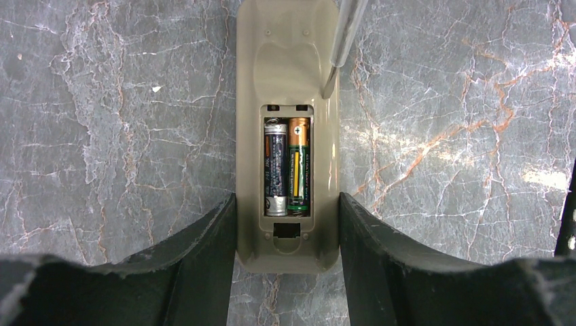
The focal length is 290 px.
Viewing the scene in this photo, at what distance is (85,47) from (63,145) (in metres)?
0.054

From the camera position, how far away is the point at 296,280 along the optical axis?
15.2cm

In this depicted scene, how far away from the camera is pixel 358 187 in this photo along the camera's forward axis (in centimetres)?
15.3

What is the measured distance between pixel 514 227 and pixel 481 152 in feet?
0.141

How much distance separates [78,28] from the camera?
0.511 feet

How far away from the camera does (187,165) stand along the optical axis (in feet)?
0.504

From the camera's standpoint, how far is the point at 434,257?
0.072m

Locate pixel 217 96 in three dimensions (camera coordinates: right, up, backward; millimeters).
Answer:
(-40, 35, -154)

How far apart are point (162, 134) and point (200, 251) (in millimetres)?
92

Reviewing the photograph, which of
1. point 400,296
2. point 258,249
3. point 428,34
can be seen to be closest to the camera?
point 400,296

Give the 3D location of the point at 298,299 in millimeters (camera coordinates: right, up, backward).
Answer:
(3, -70, -152)

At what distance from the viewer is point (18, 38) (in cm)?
15.6

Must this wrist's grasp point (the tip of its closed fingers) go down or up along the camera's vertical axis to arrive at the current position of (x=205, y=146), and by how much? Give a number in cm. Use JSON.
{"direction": "up", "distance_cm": 2.8}

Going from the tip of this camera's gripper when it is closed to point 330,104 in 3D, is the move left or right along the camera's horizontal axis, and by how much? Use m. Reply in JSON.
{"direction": "right", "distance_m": 0.019}

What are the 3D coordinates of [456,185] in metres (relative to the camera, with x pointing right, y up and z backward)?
(0.085, -0.011, -0.153)

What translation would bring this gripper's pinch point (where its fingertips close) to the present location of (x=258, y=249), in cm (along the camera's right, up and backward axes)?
(-1.4, -2.1, 1.5)

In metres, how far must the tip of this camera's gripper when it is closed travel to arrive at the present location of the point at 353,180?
0.035

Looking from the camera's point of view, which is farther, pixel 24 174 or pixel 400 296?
pixel 24 174

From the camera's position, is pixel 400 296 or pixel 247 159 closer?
pixel 400 296

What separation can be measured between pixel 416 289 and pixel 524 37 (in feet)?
0.547

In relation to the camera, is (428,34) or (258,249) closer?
(258,249)

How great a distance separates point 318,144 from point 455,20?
103 millimetres

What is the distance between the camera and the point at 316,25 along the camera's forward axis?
132mm

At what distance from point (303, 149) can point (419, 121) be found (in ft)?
0.218

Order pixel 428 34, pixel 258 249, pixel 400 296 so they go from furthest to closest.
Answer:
pixel 428 34, pixel 258 249, pixel 400 296

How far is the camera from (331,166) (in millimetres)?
136

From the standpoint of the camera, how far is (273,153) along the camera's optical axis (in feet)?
0.438
